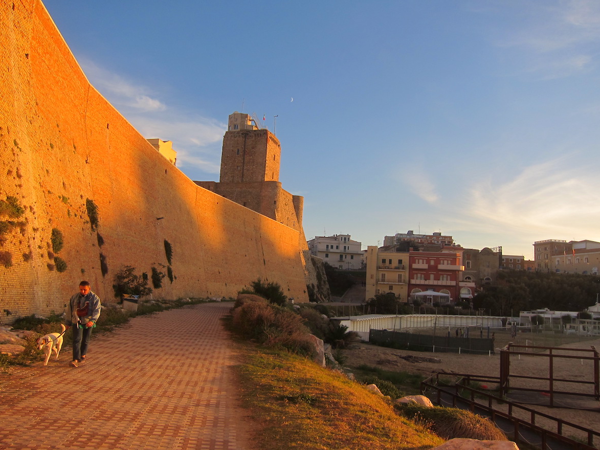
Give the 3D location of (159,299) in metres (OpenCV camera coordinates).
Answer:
(-5.54, 2.96, 18.14)

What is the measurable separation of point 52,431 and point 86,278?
362 inches

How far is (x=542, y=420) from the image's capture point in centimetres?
1183

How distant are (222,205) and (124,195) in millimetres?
13206

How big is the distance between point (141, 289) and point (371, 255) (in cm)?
3556

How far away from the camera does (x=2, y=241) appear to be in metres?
8.07

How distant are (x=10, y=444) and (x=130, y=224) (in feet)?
47.4

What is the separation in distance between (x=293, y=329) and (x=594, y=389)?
11.6m

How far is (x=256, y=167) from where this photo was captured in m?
47.5

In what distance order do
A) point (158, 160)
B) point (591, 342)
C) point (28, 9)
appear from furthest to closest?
point (591, 342), point (158, 160), point (28, 9)

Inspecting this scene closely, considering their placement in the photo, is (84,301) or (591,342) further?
(591,342)

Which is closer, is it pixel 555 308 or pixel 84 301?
pixel 84 301

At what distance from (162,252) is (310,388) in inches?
608

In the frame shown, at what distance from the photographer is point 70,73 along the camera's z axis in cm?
1282

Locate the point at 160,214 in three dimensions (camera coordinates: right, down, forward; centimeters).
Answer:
(-626, -49, 2058)

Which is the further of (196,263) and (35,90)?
(196,263)

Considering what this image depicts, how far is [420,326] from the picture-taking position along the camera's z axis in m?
36.1

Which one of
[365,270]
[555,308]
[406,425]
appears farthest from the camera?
[365,270]

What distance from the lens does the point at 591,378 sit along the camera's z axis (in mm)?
17667

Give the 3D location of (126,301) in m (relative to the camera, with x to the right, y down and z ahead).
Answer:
(-5.02, 2.21, 13.29)

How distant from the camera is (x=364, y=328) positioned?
93.4 feet

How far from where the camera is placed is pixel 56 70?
1187 cm

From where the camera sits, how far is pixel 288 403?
513 centimetres
